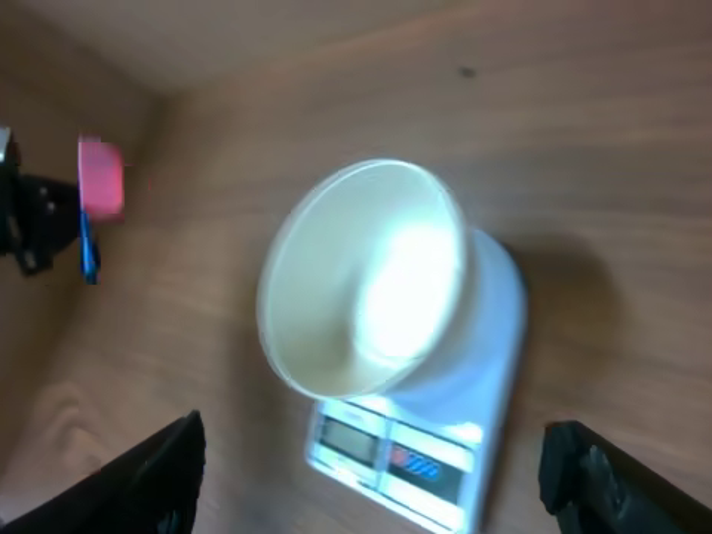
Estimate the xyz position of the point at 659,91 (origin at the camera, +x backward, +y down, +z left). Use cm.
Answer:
(-33.1, -12.6, -21.8)

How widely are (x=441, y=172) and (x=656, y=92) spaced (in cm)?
17.8

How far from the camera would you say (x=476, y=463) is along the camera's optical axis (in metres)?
0.31

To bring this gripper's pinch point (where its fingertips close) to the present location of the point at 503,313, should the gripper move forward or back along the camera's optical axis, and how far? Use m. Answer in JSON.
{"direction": "forward", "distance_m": 0.230}

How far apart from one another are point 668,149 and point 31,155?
0.94 metres

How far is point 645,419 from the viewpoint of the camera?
0.898ft

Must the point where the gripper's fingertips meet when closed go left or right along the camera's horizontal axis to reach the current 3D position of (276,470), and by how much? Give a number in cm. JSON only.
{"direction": "left", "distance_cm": 7.8}

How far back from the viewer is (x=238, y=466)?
1.591ft

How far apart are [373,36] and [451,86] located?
0.17m

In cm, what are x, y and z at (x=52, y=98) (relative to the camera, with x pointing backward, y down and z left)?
(-85.9, -29.3, 52.7)

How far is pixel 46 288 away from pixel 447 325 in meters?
0.86

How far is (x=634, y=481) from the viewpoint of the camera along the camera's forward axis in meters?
0.07

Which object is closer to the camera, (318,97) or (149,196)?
(318,97)

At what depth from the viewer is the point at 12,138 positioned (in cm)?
49.6

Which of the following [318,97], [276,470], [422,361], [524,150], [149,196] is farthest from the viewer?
[149,196]

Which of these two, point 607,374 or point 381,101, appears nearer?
point 607,374

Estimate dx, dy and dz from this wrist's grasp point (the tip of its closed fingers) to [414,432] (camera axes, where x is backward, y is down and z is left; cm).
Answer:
(-25.0, 8.5, -3.8)

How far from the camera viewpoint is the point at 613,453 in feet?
0.24

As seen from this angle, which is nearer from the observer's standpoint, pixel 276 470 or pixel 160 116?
pixel 276 470

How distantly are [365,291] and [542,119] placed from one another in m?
0.20

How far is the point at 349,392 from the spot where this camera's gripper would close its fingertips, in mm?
218

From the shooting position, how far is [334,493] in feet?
1.31

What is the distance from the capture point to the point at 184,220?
73.5 cm

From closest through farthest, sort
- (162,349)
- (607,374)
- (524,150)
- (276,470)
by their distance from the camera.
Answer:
(607,374), (524,150), (276,470), (162,349)

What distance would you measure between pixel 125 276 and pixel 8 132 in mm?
346

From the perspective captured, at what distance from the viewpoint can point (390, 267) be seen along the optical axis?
0.38 meters

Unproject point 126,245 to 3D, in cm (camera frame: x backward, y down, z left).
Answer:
(-84.1, -3.7, 39.0)
